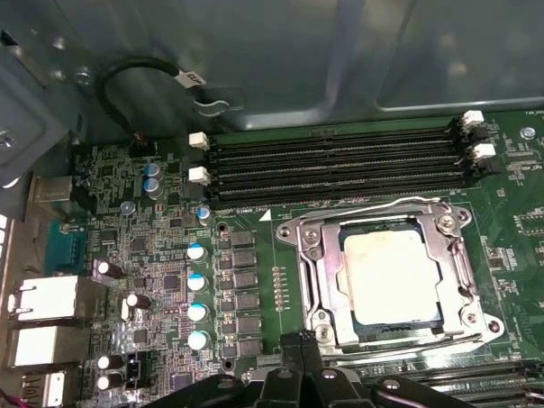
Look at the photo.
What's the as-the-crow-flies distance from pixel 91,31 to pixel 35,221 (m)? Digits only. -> 0.087
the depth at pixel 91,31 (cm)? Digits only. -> 13.8
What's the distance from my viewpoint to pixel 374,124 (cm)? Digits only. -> 20.7
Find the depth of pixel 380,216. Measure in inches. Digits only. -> 7.2
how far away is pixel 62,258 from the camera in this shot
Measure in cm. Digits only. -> 17.0
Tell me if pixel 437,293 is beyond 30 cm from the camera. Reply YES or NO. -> NO
